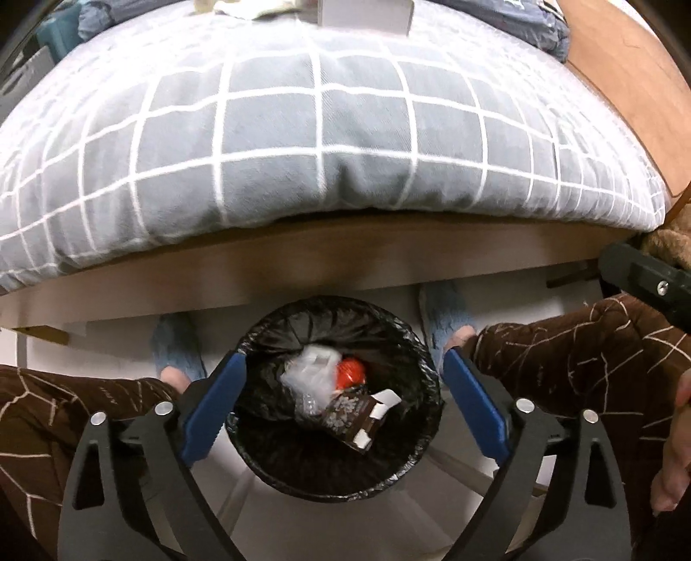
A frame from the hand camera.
Depth of the spot at pixel <170, 375> from the viewer? No need to be exact.
Answer: 42 centimetres.
Which lies at the greater depth: the spot at pixel <556, 396> or the spot at pixel <241, 96>?
Answer: The spot at pixel <556, 396>.
How much distance separates the camera from the spot at pixel <359, 193>? No need to be exact.
Answer: 13 centimetres.
Identify the one closer to the camera: the spot at pixel <202, 250> or the spot at pixel <518, 171>.
Answer: The spot at pixel <518, 171>.
